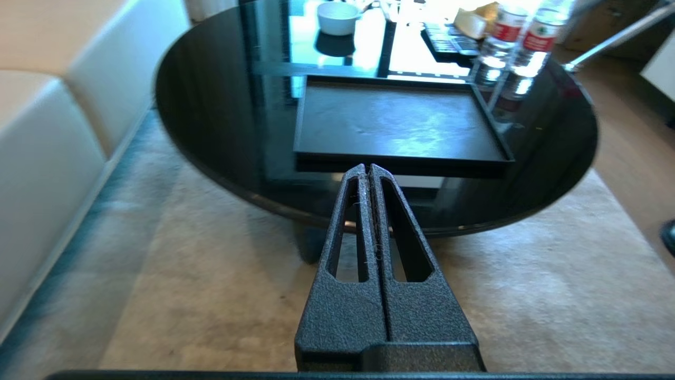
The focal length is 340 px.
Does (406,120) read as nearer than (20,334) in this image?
Yes

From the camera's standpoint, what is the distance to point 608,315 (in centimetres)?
88.3

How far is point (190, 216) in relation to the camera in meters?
1.016

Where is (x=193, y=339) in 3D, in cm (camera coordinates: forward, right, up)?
(77.7, -32.1, -31.8)

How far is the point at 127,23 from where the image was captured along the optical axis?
1007mm

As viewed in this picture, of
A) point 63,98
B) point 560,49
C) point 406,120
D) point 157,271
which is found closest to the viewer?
point 406,120

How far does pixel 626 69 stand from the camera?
182.1 cm

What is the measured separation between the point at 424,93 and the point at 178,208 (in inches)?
30.33

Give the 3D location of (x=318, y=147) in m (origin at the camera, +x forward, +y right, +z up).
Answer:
(0.563, -0.028, 0.081)

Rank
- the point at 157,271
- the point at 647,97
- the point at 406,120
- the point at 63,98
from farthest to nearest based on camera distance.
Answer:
1. the point at 647,97
2. the point at 157,271
3. the point at 63,98
4. the point at 406,120

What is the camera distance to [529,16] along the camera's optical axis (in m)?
0.748

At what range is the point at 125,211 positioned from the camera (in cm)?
101.9

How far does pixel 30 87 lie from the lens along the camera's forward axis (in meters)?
0.701

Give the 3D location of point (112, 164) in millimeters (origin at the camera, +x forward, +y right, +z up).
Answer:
(984, -638, 95)

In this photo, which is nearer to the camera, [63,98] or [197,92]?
[197,92]

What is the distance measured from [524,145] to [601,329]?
586 millimetres

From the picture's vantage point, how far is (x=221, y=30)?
33.58 inches

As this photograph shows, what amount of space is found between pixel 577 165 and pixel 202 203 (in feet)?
3.085

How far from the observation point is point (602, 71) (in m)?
1.799

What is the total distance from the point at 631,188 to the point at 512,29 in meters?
0.854

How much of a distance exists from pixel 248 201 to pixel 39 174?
51.5 centimetres

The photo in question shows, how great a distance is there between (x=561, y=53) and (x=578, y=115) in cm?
162.7
